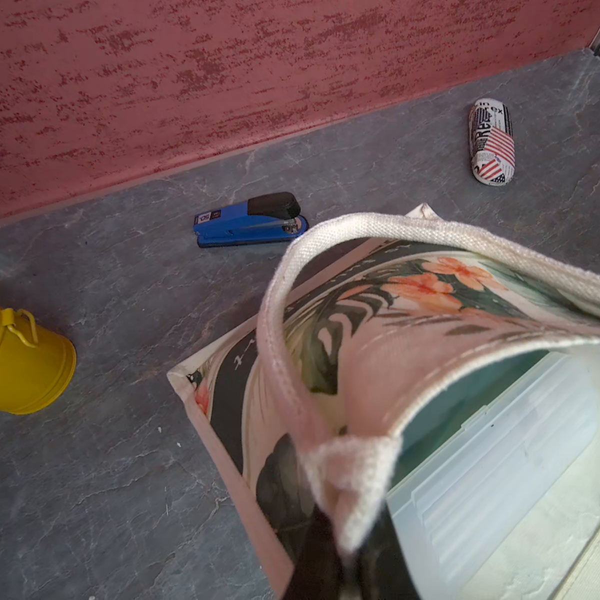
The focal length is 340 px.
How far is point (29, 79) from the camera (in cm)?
41.1
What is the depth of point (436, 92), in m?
0.61
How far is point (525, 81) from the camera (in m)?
0.62
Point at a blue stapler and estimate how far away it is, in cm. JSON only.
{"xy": [263, 219], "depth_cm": 45.2}
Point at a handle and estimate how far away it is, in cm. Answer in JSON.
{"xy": [10, 313], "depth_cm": 33.2}
